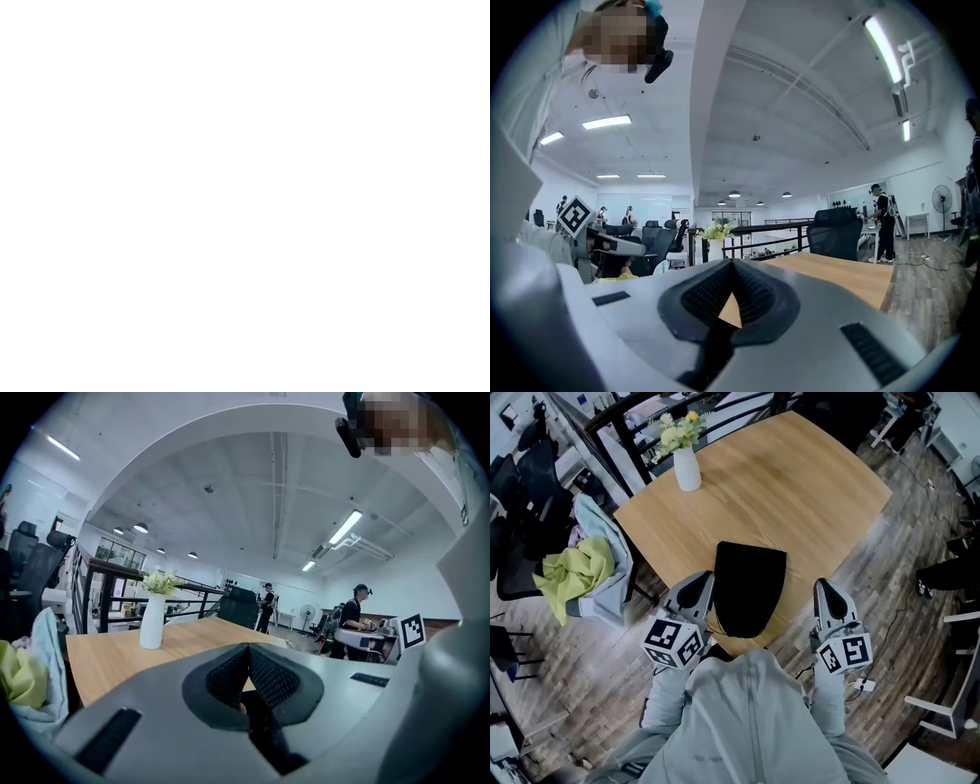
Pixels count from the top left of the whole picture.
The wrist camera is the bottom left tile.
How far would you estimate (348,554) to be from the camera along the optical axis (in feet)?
10.08

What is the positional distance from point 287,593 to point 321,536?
10.531 ft

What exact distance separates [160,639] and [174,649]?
75 mm

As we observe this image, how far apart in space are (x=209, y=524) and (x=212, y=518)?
636 millimetres

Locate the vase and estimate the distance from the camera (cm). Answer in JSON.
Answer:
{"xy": [151, 621], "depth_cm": 37.3}

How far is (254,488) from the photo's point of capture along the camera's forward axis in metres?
2.29

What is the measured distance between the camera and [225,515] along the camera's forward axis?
371.7 centimetres

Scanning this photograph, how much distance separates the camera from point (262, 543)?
5132 mm

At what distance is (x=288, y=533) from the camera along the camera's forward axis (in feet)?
11.96

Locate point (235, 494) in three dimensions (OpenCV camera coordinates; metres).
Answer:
(-0.303, -2.503, 2.648)

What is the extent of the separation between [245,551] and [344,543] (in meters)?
4.54

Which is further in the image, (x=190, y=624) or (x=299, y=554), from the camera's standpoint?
(x=299, y=554)

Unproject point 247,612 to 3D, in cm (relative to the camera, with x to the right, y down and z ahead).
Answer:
(2.3, 32.7, 143.3)

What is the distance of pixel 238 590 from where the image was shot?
1.45m

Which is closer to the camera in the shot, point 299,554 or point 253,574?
point 299,554

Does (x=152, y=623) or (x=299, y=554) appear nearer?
(x=152, y=623)

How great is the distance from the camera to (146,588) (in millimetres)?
342

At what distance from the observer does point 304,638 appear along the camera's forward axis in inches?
161.45
